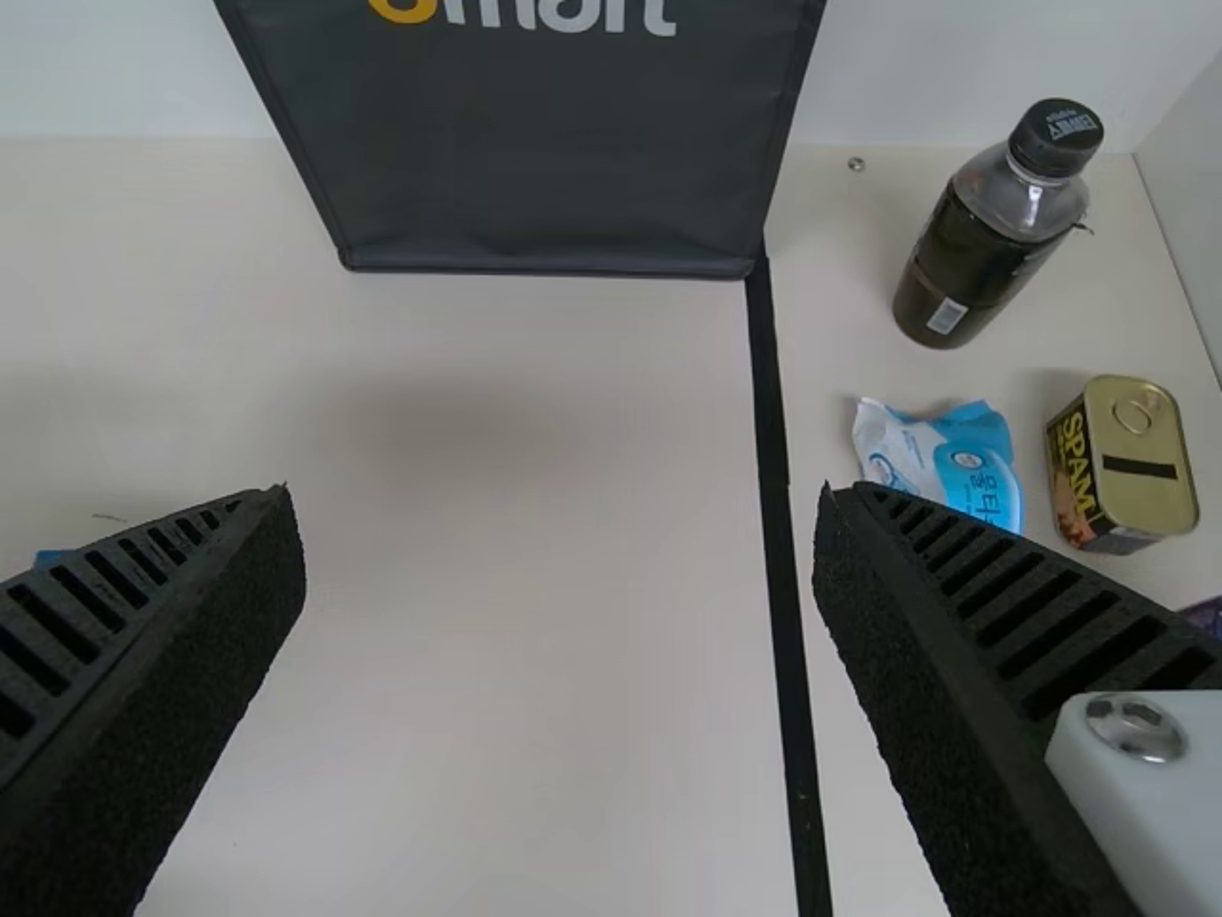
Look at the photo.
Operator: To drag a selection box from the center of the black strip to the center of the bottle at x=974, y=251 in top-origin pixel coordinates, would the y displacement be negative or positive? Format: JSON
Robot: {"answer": "negative"}
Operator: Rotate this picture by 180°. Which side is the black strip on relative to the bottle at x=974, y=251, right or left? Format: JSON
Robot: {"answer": "right"}
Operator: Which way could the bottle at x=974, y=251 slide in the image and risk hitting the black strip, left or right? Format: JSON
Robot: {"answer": "left"}
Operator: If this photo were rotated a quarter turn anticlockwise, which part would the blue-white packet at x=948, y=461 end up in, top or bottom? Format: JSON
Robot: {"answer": "top"}
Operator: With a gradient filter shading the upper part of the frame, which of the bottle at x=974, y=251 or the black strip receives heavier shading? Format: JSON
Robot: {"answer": "the bottle"}
